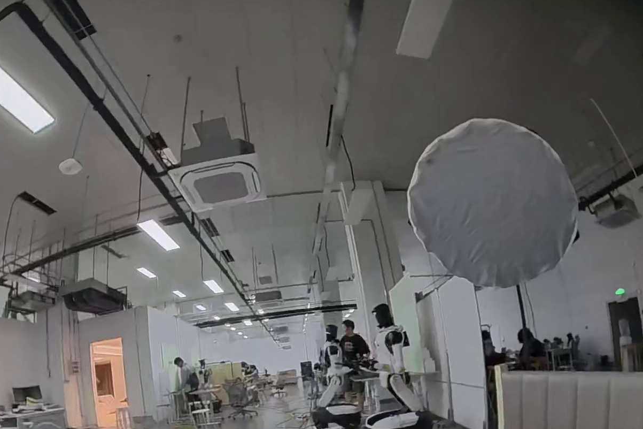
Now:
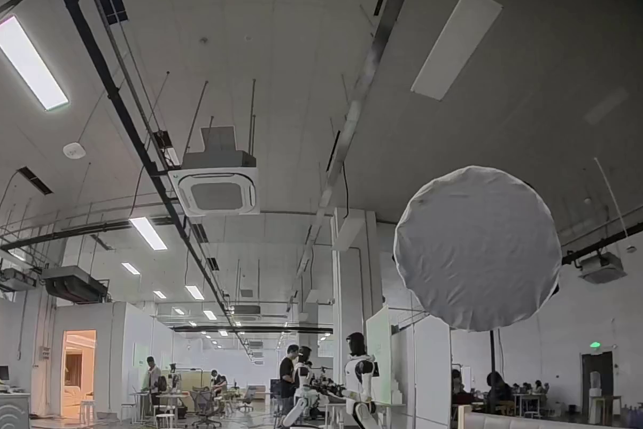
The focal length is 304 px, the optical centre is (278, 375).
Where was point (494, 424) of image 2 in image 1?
[533, 381]
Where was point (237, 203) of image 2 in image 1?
[242, 192]
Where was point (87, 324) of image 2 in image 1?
[112, 333]
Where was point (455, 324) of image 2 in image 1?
[481, 282]
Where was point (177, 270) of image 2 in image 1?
[193, 267]
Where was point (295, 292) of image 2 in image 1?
[314, 272]
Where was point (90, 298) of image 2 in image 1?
[111, 307]
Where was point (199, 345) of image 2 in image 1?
[225, 338]
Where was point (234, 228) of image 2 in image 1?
[243, 217]
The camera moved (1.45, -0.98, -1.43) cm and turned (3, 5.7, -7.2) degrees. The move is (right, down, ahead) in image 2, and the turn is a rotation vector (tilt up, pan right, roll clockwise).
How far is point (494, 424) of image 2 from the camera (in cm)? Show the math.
Match in image 1: (533, 381)
Lens distortion: too large to triangulate
Depth ≈ 108.7 cm
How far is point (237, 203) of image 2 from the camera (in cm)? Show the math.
Match in image 1: (242, 192)
Lens distortion: too large to triangulate
Depth ≈ 346.1 cm
